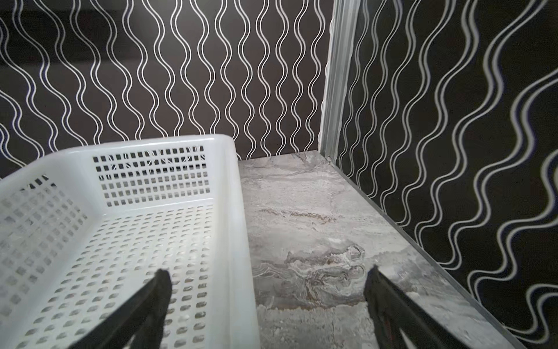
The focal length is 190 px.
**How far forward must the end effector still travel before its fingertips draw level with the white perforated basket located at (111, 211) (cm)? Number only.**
18.0

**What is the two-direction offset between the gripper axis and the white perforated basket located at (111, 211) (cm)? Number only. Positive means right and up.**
-23.7, -10.1

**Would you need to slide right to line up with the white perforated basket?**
No

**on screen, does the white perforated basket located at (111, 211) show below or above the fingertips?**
Above

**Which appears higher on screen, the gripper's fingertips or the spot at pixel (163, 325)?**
The gripper's fingertips

